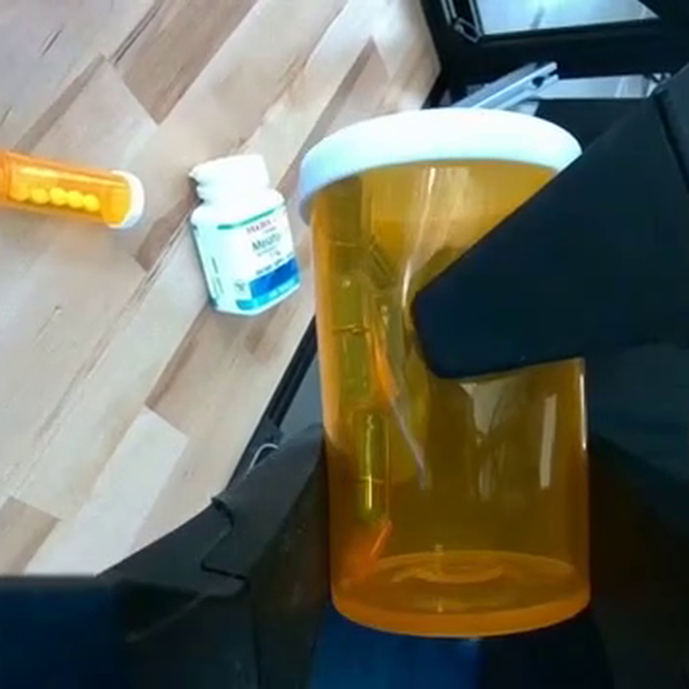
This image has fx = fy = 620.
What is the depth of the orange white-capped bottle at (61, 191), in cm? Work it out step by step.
Physical size ≈ 2.3 cm
Opposite edges: (57, 216), (66, 163)
Size in the image = √((66 - 57)² + (216 - 163)²) = 54 px
Depth = focal length · physical size / size in the image = 620 · 2.3 / 54 = 26.4 cm
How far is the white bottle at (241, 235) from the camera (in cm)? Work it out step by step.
Physical size ≈ 8.8 cm
Opposite edges: (225, 157), (258, 313)
Size in the image = √((258 - 225)² + (313 - 157)²) = 159 px
Depth = focal length · physical size / size in the image = 620 · 8.8 / 159 = 34.3 cm
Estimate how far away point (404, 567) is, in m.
0.09
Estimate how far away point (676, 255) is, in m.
0.07
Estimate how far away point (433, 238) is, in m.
0.09
